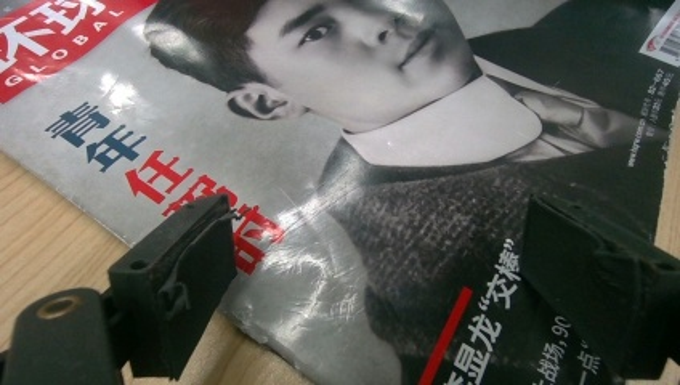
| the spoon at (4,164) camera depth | Not in this picture |
| glossy cover pixel | (337,161) |
| depth reading for the spot at (656,82) | 5.1 inches |
| measured depth of the spot at (254,185) | 4.4 inches |
